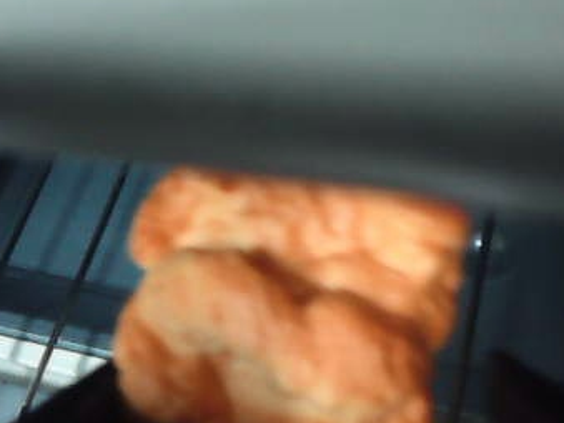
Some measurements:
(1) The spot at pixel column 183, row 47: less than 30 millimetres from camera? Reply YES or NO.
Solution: NO
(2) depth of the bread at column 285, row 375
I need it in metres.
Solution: It's 0.101 metres away.
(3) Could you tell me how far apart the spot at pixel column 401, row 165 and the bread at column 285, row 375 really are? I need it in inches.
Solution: Somewhere around 1.7 inches.
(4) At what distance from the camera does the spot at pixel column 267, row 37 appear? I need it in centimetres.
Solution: I'd estimate 6.3 centimetres.
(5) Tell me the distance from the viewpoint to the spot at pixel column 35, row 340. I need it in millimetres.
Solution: I'd say 213 millimetres.
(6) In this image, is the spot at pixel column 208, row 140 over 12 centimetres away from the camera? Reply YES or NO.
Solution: NO
